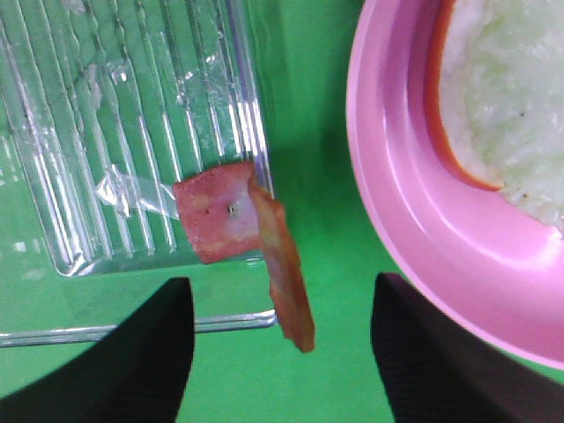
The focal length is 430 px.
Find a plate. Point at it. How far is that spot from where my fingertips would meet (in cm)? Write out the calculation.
Where the fingertips would meet: at (280, 306), depth ≈ 12.1 cm
Plate: at (486, 263), depth ≈ 18.3 cm
Ahead = object depth - fingertip depth = 18.3 - 12.1 = 6.2 cm
Right of the fingertips ≈ 8.6 cm
Down from the fingertips ≈ -0.2 cm
Distance = sqrt(ahead^2 + right^2 + down^2) = sqrt(6.2^2 + 8.6^2 + (-0.2)^2) = 10.6 cm
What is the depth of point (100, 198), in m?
0.21
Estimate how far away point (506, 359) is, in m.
0.08
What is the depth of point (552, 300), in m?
0.18
